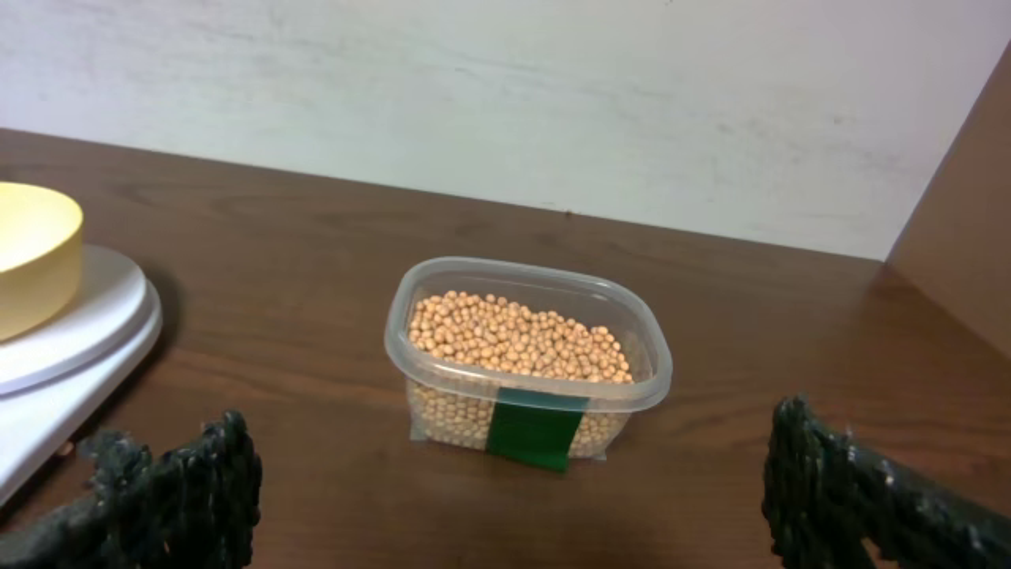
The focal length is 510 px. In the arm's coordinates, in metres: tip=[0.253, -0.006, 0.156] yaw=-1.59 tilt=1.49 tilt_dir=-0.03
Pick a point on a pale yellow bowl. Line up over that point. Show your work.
Pale yellow bowl: pixel (40, 214)
Spot straight below the gripper: below the picture
Error right in the picture ~ -0.267 m
Error up in the picture ~ 0.215 m
Picture right, in the arm's axes = (cos(yaw), sin(yaw)) = (cos(-1.59), sin(-1.59)) = (-0.019, -1.000)
Picture up, in the arm's axes = (-sin(yaw), cos(yaw)) = (1.000, -0.019)
Move = error right * picture right + error up * picture up = -0.267 * (-0.019, -1.000) + 0.215 * (1.000, -0.019) = (0.220, 0.263) m
Target = tip + move = (0.253, -0.006) + (0.220, 0.263) = (0.473, 0.257) m
Distance to move = sqrt(0.220**2 + 0.263**2) = 0.343 m
Lined up already (within 0.02 m)? 0.343 >= 0.02, so no
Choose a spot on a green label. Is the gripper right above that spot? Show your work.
Green label: pixel (534, 418)
Spot straight below the gripper: below the picture
Error right in the picture ~ 0.033 m
Error up in the picture ~ 0.134 m
Picture right, in the arm's axes = (cos(yaw), sin(yaw)) = (cos(-1.59), sin(-1.59)) = (-0.019, -1.000)
Picture up, in the arm's axes = (-sin(yaw), cos(yaw)) = (1.000, -0.019)
Move = error right * picture right + error up * picture up = 0.033 * (-0.019, -1.000) + 0.134 * (1.000, -0.019) = (0.133, -0.036) m
Target = tip + move = (0.253, -0.006) + (0.133, -0.036) = (0.386, -0.042) m
Distance to move = sqrt(0.133**2 + (-0.036)**2) = 0.138 m
Lined up (within 0.02 m)? 0.138 >= 0.02, so no
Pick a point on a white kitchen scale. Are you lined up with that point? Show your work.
White kitchen scale: pixel (68, 361)
Spot straight below the gripper: below the picture
Error right in the picture ~ -0.210 m
Error up in the picture ~ 0.142 m
Picture right, in the arm's axes = (cos(yaw), sin(yaw)) = (cos(-1.59), sin(-1.59)) = (-0.019, -1.000)
Picture up, in the arm's axes = (-sin(yaw), cos(yaw)) = (1.000, -0.019)
Move = error right * picture right + error up * picture up = -0.210 * (-0.019, -1.000) + 0.142 * (1.000, -0.019) = (0.146, 0.207) m
Target = tip + move = (0.253, -0.006) + (0.146, 0.207) = (0.399, 0.201) m
Distance to move = sqrt(0.146**2 + 0.207**2) = 0.253 m
Lined up (within 0.02 m)? 0.253 >= 0.02, so no
